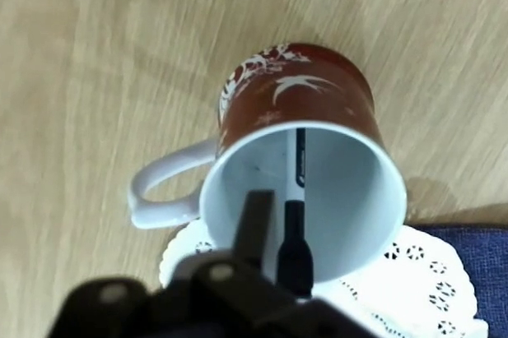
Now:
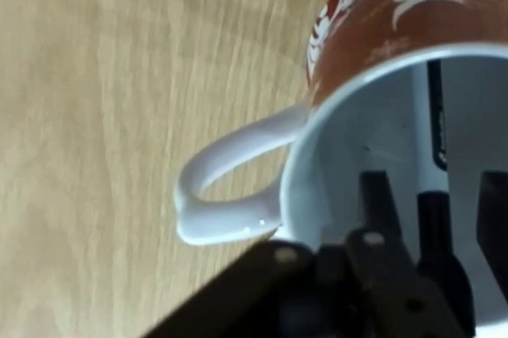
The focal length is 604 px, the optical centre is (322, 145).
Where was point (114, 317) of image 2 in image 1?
[54, 288]
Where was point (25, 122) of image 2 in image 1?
[3, 137]
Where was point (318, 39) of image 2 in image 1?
[227, 94]
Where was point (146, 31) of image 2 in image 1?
[104, 79]
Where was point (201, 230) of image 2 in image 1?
[146, 220]
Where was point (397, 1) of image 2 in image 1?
[278, 82]
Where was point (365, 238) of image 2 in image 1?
on the gripper
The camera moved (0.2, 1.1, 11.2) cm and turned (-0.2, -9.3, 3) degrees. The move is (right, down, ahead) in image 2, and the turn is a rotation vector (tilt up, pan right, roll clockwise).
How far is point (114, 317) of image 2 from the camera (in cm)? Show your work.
Same point in image 1: (54, 288)
Lens distortion: small
Corrected for the turn = (54, 288) rotated by (0.2, 9.3, -3) degrees = (172, 289)
Parallax in x = 172 - 114 = 58 px
Pixels from centre = 172 - 322 = -150 px
Depth = (focal length * move right - pixels from centre * move ahead) / parallax = (604 * 0.2 - (-150) * 11.2) / 58 = (120.8 - (-1680)) / 58 = 1800.8 / 58 = 31.0 cm
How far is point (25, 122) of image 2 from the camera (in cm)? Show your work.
Same point in image 1: (3, 137)
Lens distortion: small
Corrected for the turn = (3, 137) rotated by (0.2, 9.3, -3) degrees = (119, 149)
Parallax in x = 119 - 25 = 94 px
Pixels from centre = 119 - 322 = -203 px
Depth = (focal length * move right - pixels from centre * move ahead) / parallax = (604 * 0.2 - (-203) * 11.2) / 94 = (120.8 - (-2273.6)) / 94 = 2394.4 / 94 = 25.5 cm
